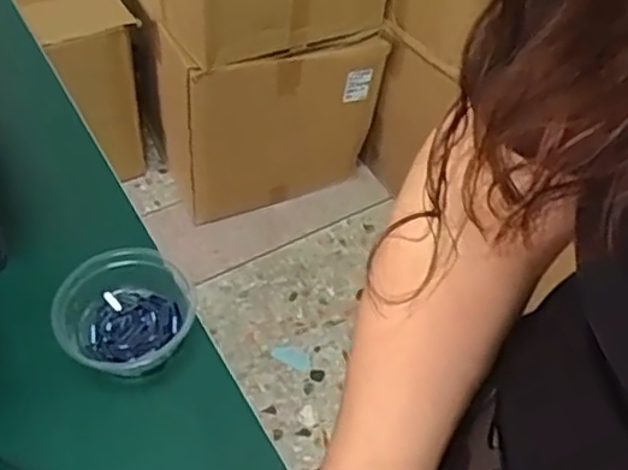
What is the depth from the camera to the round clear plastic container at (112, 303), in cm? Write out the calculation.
Edges: (50, 312), (196, 312)
Actual size across the view ≈ 11.9 cm
Size in pixels = 196 - 50 = 146 px
Focal length ≈ 710 px
Distance = focal length * actual size / size in pixels = 710 * 11.9 / 146 = 57.9 cm
